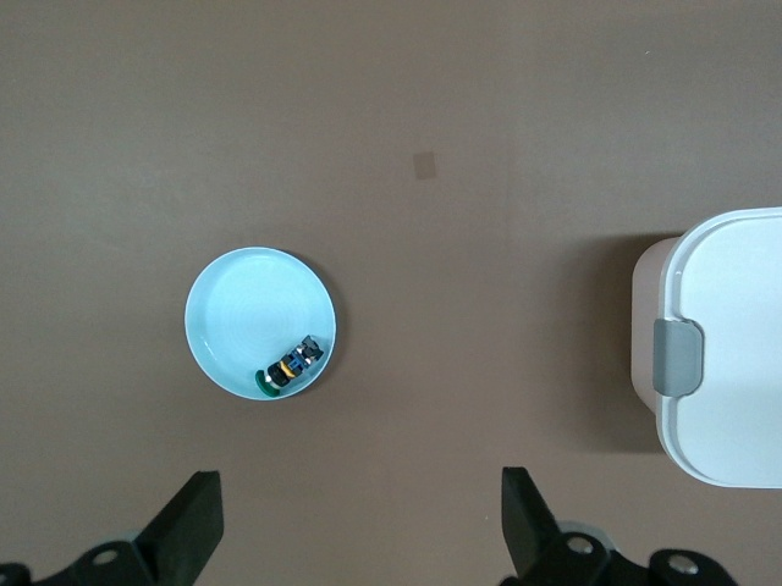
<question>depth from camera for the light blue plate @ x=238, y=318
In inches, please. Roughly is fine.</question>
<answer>23 in</answer>
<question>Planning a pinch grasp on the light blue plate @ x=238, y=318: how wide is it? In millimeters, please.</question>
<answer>187 mm</answer>
